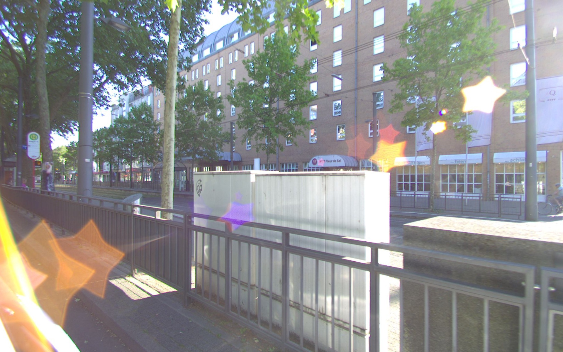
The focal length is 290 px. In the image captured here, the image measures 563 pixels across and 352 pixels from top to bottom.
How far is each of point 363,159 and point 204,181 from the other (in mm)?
29164

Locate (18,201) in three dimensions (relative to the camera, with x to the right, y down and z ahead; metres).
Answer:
(-10.72, 1.07, 12.15)

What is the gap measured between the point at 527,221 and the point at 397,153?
57.9ft

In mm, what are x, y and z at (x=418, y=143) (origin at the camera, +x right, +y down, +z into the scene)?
(10891, -2323, 22511)

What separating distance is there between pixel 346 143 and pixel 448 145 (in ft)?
32.8

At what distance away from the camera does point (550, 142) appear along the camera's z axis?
56.8 feet

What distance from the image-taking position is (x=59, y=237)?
684 centimetres

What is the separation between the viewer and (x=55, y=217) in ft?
24.3

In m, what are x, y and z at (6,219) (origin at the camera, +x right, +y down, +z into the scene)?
(-8.99, 1.45, 9.70)

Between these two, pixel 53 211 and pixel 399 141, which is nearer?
pixel 53 211

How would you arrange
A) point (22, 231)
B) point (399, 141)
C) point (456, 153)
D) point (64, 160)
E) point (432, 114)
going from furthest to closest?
point (64, 160) > point (399, 141) > point (456, 153) > point (432, 114) > point (22, 231)

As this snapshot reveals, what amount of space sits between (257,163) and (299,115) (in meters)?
22.5

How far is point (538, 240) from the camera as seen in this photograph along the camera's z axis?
787cm

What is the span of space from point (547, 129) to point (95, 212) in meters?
23.2

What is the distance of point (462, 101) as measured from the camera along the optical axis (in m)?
13.0

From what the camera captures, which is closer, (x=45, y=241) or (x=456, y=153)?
(x=45, y=241)

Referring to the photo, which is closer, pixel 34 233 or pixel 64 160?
pixel 34 233

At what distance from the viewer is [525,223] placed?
416 inches

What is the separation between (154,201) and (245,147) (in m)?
23.2

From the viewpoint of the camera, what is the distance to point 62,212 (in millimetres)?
6956

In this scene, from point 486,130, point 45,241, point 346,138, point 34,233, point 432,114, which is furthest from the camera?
point 346,138

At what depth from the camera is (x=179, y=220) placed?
10.2m

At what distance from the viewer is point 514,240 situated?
785cm
